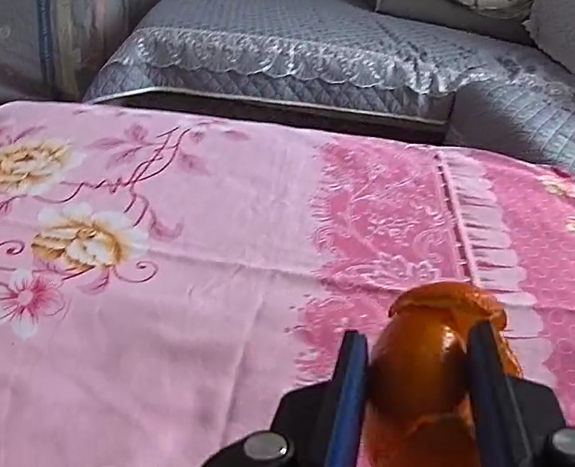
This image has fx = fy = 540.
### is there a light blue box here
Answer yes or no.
No

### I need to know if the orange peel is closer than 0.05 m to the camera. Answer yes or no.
No

